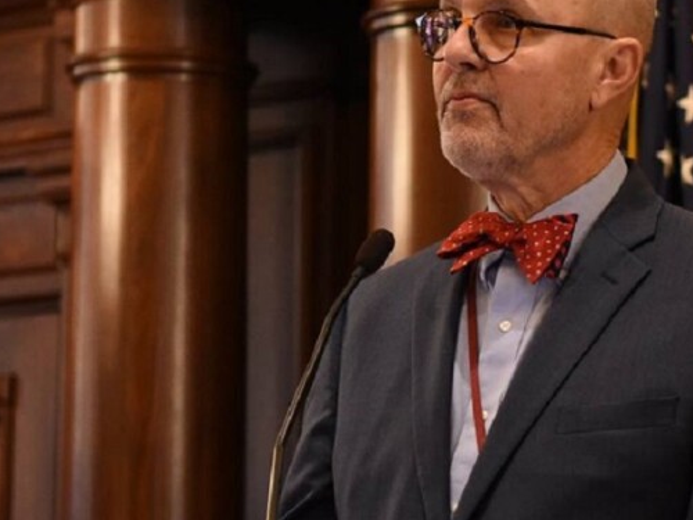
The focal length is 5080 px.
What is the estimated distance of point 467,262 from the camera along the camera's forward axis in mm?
6317

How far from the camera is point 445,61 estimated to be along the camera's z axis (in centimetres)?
625

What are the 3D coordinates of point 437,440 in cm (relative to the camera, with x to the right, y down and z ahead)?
(11, 22, 607)

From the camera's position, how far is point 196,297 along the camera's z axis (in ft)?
31.8

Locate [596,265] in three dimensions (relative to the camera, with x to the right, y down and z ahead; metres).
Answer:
(0.30, 0.01, 6.13)

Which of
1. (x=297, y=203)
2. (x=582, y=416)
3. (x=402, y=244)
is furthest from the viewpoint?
(x=297, y=203)

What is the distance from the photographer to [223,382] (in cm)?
969

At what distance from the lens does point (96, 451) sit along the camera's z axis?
950cm

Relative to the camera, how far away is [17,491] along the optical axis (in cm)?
1113

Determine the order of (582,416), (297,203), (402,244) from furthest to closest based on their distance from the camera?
(297,203)
(402,244)
(582,416)

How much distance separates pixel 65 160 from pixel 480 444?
5.08 m

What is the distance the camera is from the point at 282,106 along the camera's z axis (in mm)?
10576

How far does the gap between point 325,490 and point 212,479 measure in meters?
3.06

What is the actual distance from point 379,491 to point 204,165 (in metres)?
3.64

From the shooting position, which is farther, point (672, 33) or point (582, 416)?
point (672, 33)

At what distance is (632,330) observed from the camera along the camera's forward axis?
19.6ft

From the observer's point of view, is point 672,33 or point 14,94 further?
point 14,94

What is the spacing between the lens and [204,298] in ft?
31.8

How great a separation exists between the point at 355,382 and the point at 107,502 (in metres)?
2.98

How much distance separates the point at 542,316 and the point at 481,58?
1.11ft

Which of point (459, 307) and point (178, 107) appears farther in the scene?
point (178, 107)

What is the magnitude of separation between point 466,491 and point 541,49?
26.4 inches

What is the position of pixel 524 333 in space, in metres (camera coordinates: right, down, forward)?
(0.22, 0.09, 6.20)
